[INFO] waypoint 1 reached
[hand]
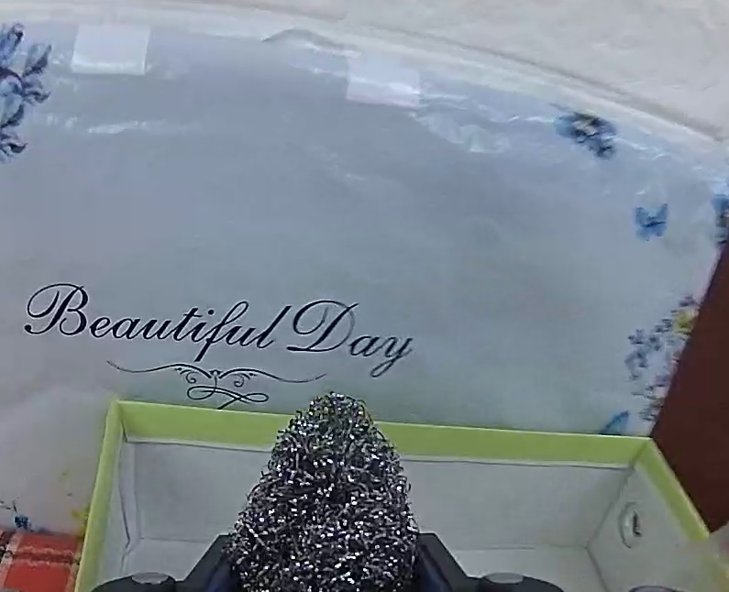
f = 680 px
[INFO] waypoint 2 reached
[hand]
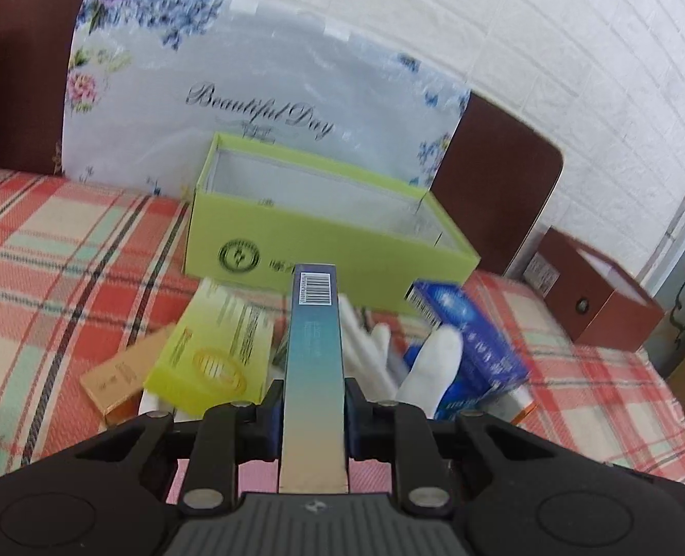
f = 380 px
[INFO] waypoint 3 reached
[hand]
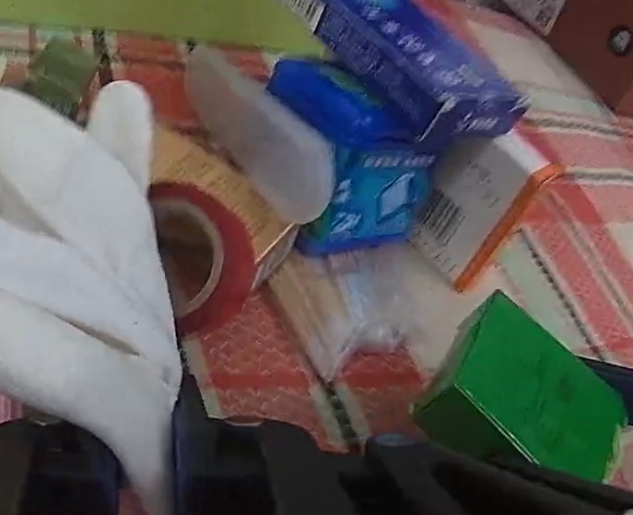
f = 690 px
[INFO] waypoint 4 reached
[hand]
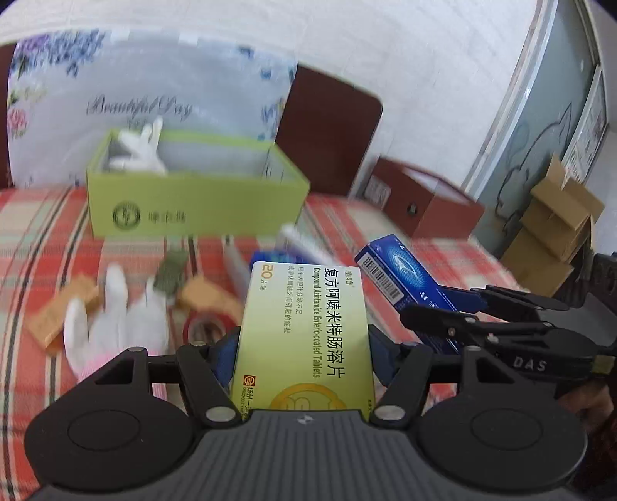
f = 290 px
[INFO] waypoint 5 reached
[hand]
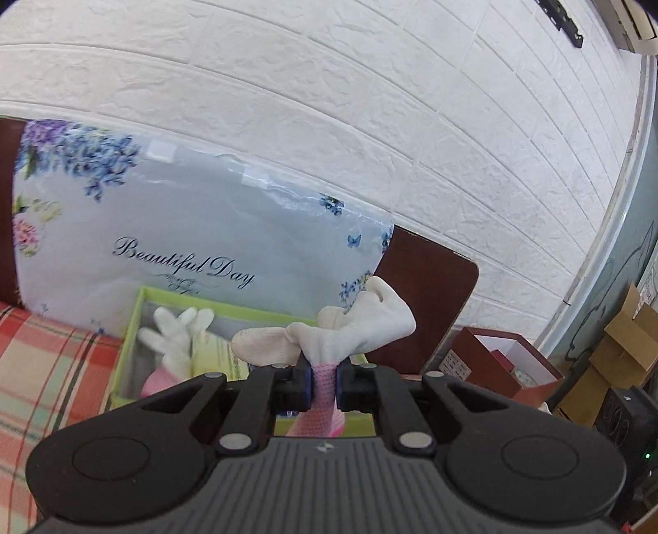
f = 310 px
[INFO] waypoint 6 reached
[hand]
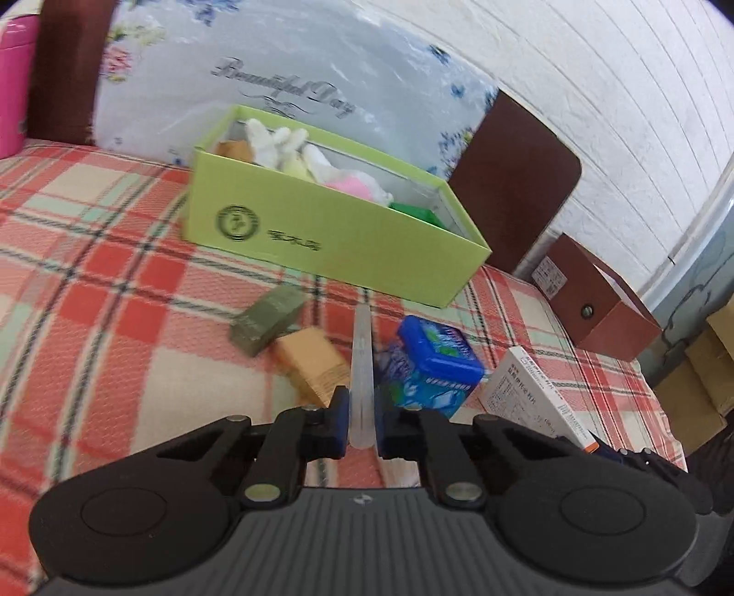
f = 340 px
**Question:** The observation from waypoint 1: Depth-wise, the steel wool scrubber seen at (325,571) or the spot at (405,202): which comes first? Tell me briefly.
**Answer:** The steel wool scrubber seen at (325,571), by the look of it.

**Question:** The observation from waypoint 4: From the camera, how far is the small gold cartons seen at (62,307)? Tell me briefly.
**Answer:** It's 180mm away.

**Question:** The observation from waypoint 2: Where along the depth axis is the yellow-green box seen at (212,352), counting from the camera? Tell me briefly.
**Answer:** The camera is 215mm from the yellow-green box seen at (212,352).

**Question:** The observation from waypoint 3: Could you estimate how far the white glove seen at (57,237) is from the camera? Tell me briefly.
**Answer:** Its depth is about 144mm.

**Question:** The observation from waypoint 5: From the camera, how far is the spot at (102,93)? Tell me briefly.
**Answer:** Approximately 219mm.

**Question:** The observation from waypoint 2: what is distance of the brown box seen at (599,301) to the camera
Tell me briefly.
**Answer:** It's about 481mm away.

